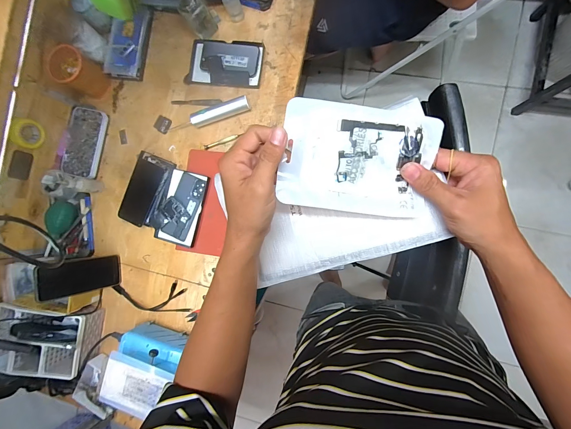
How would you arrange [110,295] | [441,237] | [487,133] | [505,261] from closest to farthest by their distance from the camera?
[505,261] → [441,237] → [110,295] → [487,133]

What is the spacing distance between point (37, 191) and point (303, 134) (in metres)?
0.722

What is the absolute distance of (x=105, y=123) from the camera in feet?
2.227

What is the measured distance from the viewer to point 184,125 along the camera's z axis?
0.669 m

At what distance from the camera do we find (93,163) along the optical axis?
680mm

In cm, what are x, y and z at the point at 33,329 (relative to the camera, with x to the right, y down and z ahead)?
(-56.2, 25.6, 60.7)

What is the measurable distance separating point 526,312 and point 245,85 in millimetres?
642

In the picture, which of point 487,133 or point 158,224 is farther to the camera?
point 487,133

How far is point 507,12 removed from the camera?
1118 millimetres

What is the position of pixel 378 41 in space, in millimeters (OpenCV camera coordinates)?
(285, -533, 838)

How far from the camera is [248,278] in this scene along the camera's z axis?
0.992 ft

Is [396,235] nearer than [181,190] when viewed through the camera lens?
Yes

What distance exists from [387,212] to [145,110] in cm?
64.9

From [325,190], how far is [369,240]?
0.086 m

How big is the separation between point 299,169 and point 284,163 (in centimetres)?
1.6

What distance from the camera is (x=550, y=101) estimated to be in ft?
3.430

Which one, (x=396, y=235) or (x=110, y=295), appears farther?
(x=110, y=295)

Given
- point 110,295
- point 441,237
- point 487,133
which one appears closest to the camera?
point 441,237

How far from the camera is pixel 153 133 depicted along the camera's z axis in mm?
679

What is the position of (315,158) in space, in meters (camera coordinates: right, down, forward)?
(0.030, -0.057, 0.278)

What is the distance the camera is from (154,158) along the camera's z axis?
0.668 meters

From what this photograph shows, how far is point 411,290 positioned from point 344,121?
0.403m

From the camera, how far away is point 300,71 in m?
0.631
